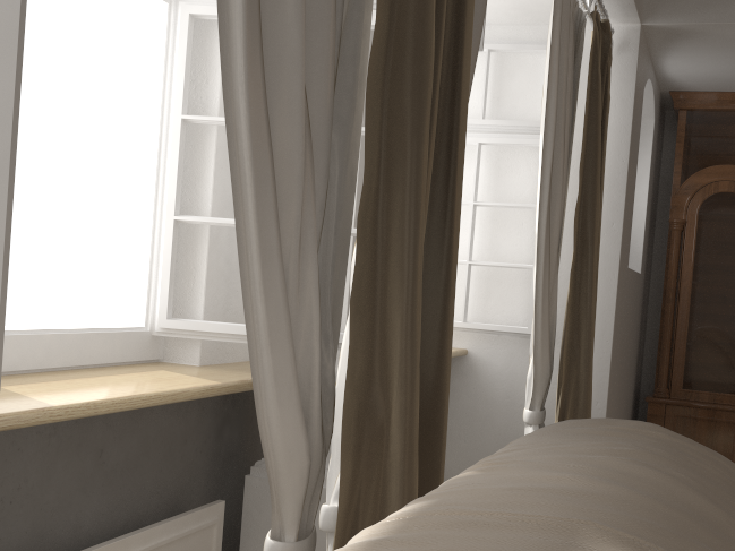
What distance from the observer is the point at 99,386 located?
2.13 m

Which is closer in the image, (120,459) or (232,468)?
(120,459)

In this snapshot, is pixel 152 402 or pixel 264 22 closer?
pixel 264 22

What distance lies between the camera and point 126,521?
97.4 inches

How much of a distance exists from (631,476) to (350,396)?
0.71m

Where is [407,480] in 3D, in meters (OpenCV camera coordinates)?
(0.07, 0.34, 1.65)

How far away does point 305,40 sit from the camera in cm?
156

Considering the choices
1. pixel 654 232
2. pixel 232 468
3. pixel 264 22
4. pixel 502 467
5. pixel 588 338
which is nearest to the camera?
pixel 502 467

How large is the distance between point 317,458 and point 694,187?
456 centimetres

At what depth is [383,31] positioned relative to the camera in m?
1.66

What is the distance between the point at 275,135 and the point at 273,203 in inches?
4.1

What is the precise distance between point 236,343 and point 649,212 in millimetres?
3507

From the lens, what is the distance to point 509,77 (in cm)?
465

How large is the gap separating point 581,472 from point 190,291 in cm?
193

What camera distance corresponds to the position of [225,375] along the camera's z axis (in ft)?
8.47

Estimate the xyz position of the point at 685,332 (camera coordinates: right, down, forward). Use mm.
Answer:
(1815, 324, 5710)

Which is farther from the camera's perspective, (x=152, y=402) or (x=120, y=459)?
(x=120, y=459)

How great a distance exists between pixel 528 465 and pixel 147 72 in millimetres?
2014

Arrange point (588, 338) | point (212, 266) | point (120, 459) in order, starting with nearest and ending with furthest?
point (120, 459)
point (212, 266)
point (588, 338)

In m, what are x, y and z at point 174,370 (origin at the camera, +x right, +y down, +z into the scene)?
(-0.50, 0.25, 2.59)

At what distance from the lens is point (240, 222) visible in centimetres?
144

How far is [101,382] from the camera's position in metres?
2.19

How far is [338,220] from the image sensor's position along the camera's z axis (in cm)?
177
